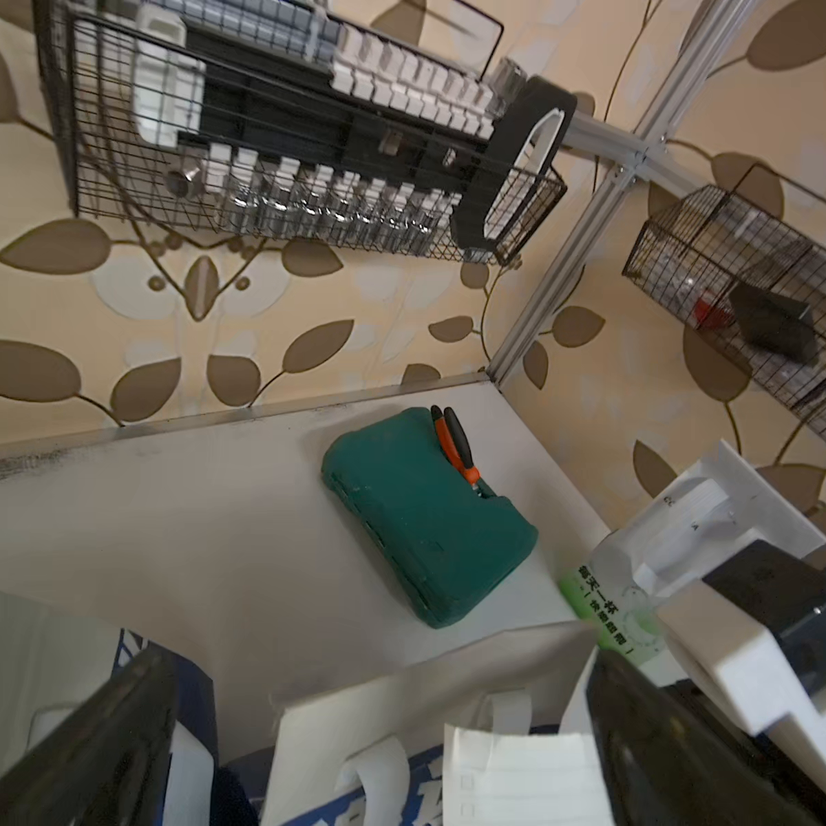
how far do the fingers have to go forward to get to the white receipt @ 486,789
0.030m.

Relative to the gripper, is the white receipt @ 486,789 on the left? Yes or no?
No.

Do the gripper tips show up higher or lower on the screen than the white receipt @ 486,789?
Higher.

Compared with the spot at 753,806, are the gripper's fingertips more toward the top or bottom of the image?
Top.

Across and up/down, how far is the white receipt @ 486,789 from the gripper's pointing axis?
Right: 0.038m, then down: 0.104m.

